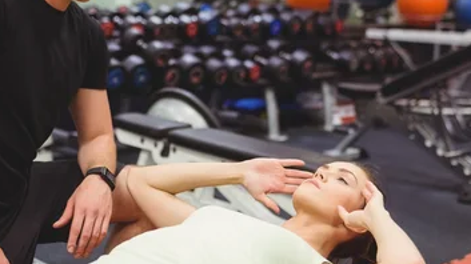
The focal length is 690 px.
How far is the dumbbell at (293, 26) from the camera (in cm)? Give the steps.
Edge pixels: (293, 10), (293, 42)
Real size ~ 26.5 cm
Size in pixels = 42 - 10 = 32 px
Depth = focal length * real size / size in pixels = 690 * 26.5 / 32 = 571.4 cm
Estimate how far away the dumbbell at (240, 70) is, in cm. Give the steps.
Edge pixels: (225, 68), (262, 68)
Real size ~ 27.4 cm
Size in pixels = 262 - 225 = 37 px
Depth = focal length * real size / size in pixels = 690 * 27.4 / 37 = 511.0 cm
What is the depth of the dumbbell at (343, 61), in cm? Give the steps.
Edge pixels: (323, 54), (358, 57)
Real size ~ 29.5 cm
Size in pixels = sqrt((358 - 323)**2 + (57 - 54)**2) = 35 px
Depth = focal length * real size / size in pixels = 690 * 29.5 / 35 = 581.6 cm
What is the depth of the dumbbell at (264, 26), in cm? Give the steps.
Edge pixels: (243, 25), (282, 25)
Real size ~ 31.5 cm
Size in pixels = 282 - 243 = 39 px
Depth = focal length * real size / size in pixels = 690 * 31.5 / 39 = 557.3 cm
